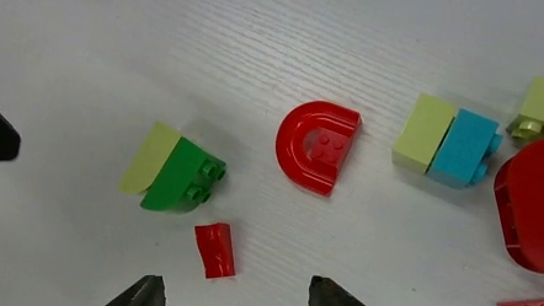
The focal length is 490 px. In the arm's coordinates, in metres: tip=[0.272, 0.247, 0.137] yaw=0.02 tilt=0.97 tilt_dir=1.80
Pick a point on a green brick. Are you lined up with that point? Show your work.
Green brick: at (428, 123)
Where the gripper would land if it went straight down: (308, 274)
Gap right in the image ~ 0.065 m
Gap up in the image ~ 0.074 m
Image right, in the arm's axes = (cos(yaw), sin(yaw)) = (cos(0.02), sin(0.02)) = (1.000, 0.020)
Image up, in the arm's axes = (-sin(yaw), cos(yaw)) = (-0.020, 1.000)
Move = gap right * image right + gap up * image up = 0.065 * (1.000, 0.020) + 0.074 * (-0.020, 1.000) = (0.064, 0.075) m
New position = tip + move = (0.272, 0.247) + (0.064, 0.075) = (0.336, 0.322) m
Distance to move = sqrt(0.064**2 + 0.075**2) = 0.099 m
Lined up (within 0.02 m)? 0.099 >= 0.02, so no
